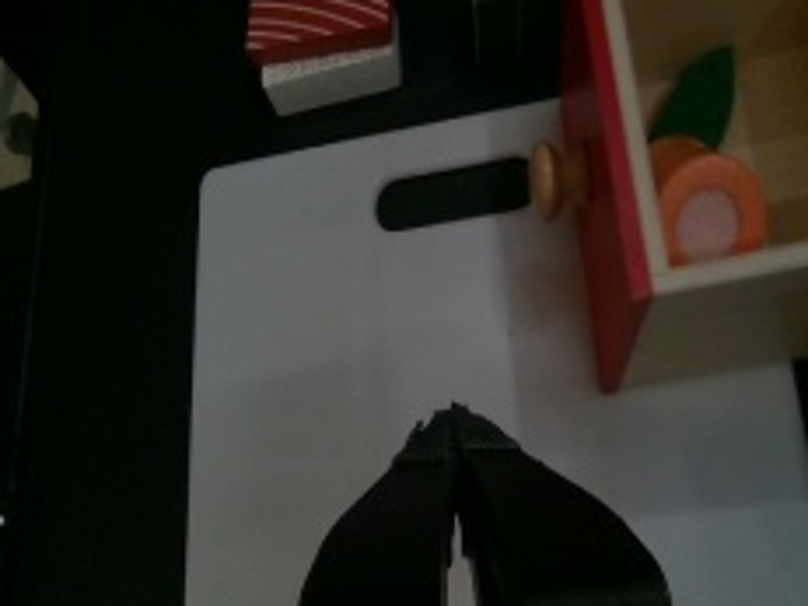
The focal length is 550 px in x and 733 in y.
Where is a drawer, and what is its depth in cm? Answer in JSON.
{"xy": [792, 1], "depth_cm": 22.1}
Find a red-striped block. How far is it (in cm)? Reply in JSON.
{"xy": [348, 15], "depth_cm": 27.2}
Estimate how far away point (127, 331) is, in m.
0.288
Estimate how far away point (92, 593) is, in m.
0.255
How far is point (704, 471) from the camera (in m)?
0.220
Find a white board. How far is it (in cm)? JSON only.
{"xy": [327, 334], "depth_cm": 26.6}
